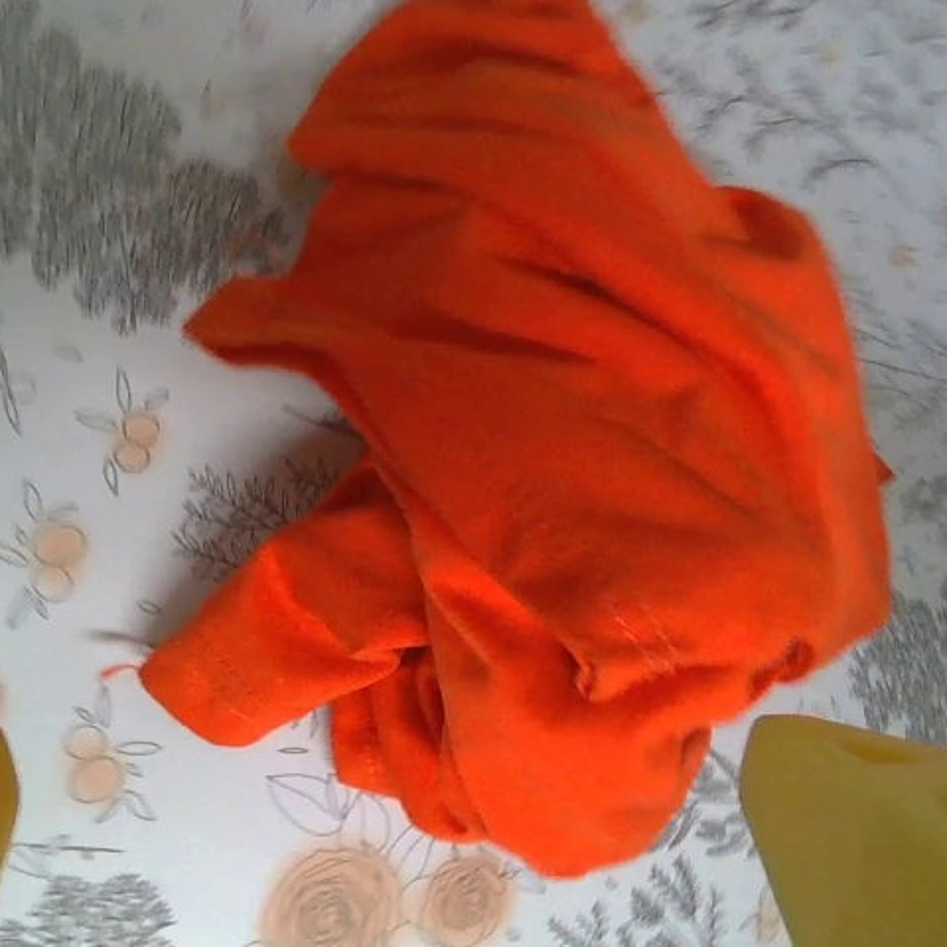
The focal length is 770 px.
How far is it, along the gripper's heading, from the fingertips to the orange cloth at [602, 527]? 2.7 inches
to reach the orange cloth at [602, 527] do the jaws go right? Yes
